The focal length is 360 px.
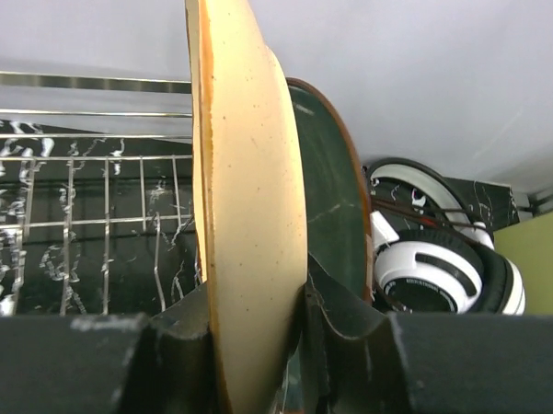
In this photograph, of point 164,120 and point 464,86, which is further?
point 164,120

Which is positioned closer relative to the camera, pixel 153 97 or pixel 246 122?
pixel 246 122

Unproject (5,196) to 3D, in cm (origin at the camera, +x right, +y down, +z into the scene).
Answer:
(-24.0, -0.9, 31.6)

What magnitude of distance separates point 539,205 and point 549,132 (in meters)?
0.193

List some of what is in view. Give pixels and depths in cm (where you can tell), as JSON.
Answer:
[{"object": "tan plate", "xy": [248, 167], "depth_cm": 7.6}, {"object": "dark teal plate", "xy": [333, 186]}]

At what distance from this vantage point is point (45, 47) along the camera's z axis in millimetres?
257

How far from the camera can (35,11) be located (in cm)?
23.0

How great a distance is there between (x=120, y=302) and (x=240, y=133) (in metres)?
0.069

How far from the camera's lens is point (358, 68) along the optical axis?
0.932 ft

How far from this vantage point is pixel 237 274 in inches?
2.88

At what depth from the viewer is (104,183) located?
0.345 m

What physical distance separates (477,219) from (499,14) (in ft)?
0.756

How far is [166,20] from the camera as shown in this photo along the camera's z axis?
0.782 ft

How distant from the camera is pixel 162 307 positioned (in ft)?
1.043

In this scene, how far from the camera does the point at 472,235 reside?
1.257ft

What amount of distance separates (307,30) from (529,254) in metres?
0.352

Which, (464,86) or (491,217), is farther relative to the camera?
(491,217)

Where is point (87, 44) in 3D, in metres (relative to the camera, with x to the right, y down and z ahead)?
(-0.135, -0.117, 0.256)
